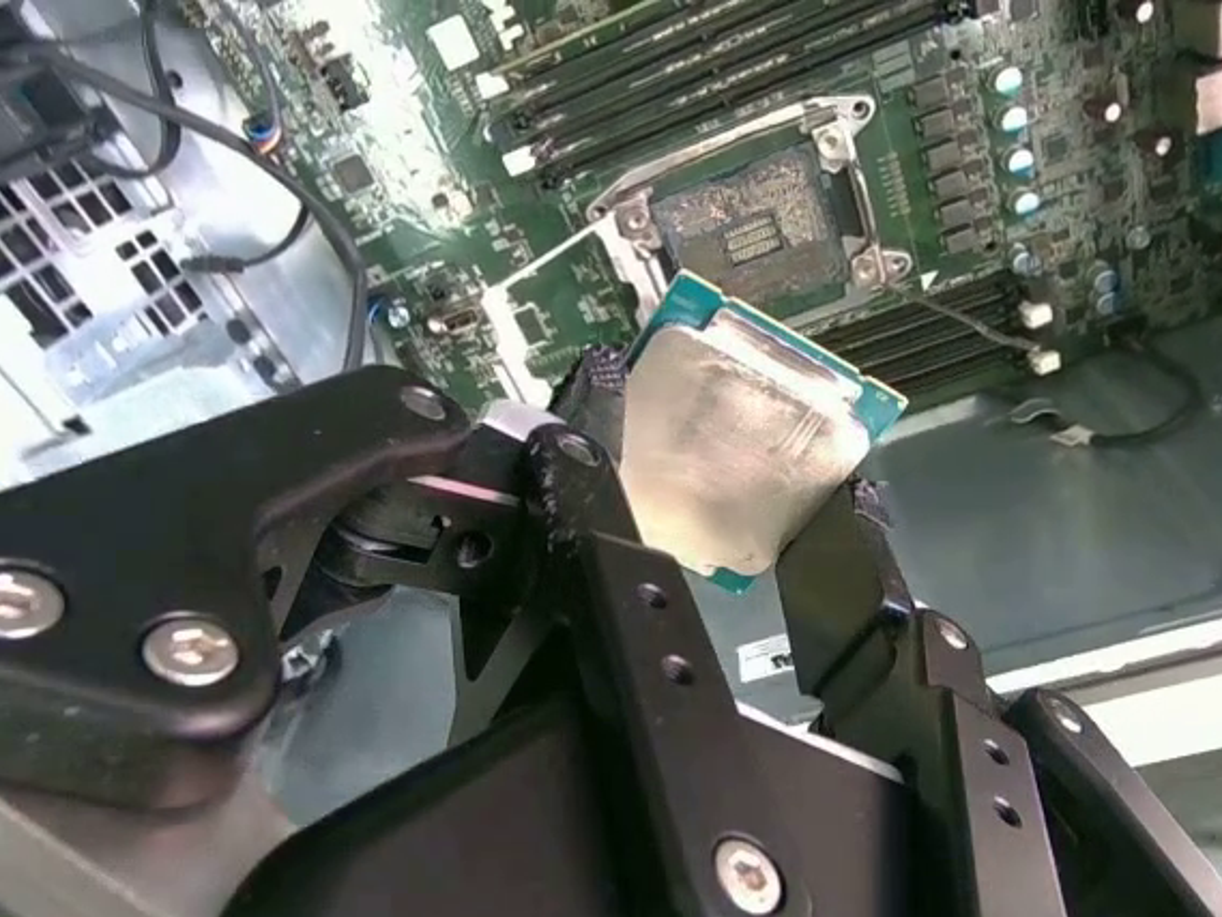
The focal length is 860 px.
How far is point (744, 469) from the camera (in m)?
0.148
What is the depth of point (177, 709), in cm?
5.7
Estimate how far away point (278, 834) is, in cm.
6.2
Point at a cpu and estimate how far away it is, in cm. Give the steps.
Pixel: (742, 443)
Edge pixels: (626, 380), (823, 498)
Span in pixels = √((823 - 626)² + (498 - 380)²) = 230 px
Actual span ≈ 4.1 cm
Distance = focal length · actual span / span in pixels = 860 · 4.1 / 230 = 15.3 cm
